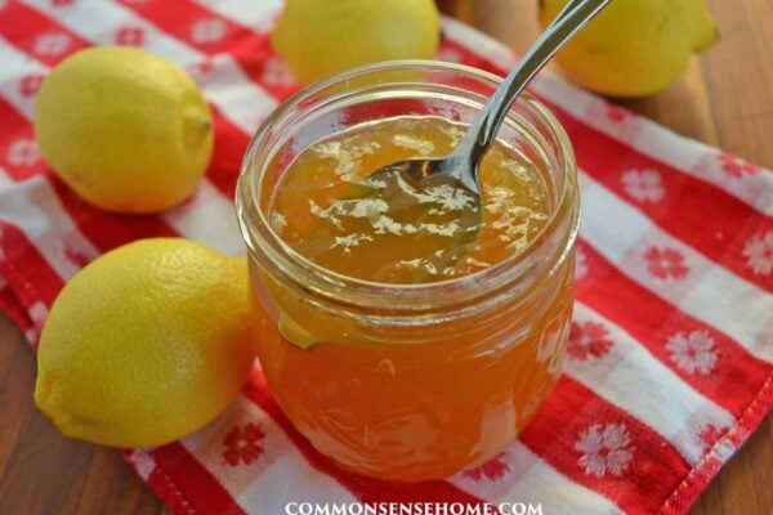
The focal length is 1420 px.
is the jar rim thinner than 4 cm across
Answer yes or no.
no

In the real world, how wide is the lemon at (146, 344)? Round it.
The breadth of the lemon at (146, 344) is about 7 cm.

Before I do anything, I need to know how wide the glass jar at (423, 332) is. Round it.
The true width of the glass jar at (423, 332) is 8 cm.

